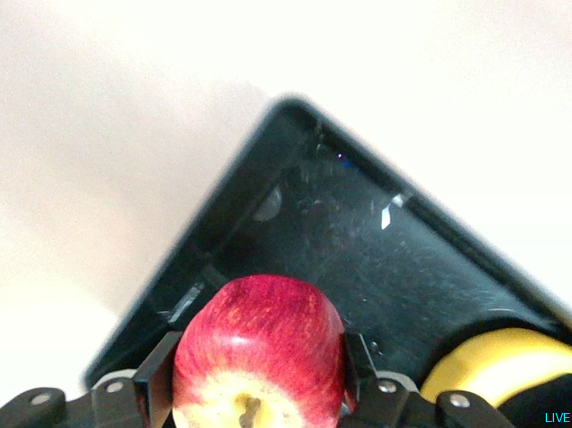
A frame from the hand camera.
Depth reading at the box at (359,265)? ~29.3 centimeters
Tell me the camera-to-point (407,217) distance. ~27.9 centimeters
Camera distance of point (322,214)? ~29.2 centimeters
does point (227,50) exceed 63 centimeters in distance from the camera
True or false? false
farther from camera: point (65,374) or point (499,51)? point (65,374)
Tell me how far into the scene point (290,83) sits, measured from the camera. ~28.2 centimeters
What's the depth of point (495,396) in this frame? ~25.3 centimeters
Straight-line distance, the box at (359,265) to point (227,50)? ~19.8 centimeters
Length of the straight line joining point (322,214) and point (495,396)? ~17.8 centimeters
